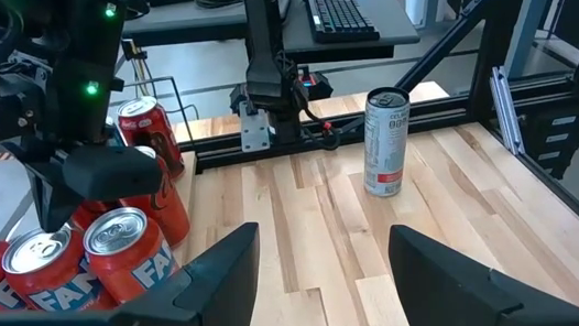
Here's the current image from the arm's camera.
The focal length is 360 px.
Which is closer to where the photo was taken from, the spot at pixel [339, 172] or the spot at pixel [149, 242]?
The spot at pixel [149, 242].

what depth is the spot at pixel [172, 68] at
326.8 cm.

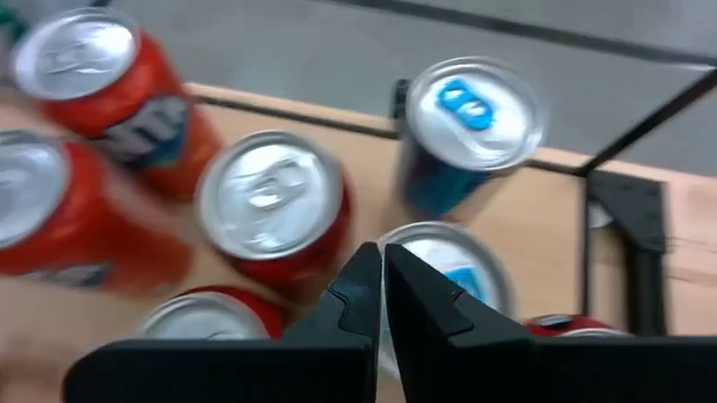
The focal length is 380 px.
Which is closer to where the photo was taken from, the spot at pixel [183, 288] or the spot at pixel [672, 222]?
The spot at pixel [183, 288].

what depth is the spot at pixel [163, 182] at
23.3 cm.

